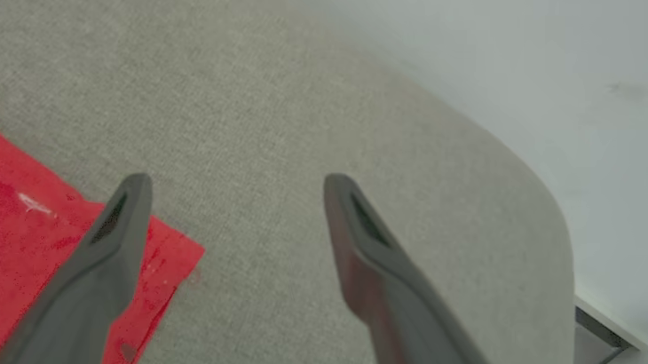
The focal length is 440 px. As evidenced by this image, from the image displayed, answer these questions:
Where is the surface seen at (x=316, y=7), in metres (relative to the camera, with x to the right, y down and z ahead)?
(-0.009, -0.212, 0.527)

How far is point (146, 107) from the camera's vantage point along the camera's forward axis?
0.743 ft

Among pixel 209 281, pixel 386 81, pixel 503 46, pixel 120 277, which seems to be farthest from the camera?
pixel 503 46

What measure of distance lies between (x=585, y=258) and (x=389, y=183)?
1.894ft

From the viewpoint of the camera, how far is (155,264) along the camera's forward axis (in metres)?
0.193

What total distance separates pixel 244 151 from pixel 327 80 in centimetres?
9.9

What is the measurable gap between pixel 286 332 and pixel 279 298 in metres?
0.017

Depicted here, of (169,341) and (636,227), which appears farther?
(636,227)

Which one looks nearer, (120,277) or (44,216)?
(120,277)

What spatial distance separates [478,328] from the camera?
0.307m

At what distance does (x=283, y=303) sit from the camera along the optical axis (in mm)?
234

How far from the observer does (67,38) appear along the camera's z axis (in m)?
0.215

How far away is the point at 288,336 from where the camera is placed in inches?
9.05

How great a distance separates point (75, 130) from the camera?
0.199 metres

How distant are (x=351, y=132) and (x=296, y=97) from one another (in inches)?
1.81

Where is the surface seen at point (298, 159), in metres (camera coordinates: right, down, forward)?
(-0.016, -0.014, 0.272)

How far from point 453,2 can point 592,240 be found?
435 millimetres

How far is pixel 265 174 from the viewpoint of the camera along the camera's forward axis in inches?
10.01

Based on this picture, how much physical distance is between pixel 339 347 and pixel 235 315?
0.062 meters

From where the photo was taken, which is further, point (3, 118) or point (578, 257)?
point (578, 257)

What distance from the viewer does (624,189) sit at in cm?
62.0

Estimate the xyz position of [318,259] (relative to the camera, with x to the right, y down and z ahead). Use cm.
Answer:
(-0.4, 4.4, 25.5)

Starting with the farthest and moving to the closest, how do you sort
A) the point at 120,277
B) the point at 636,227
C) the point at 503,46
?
1. the point at 636,227
2. the point at 503,46
3. the point at 120,277
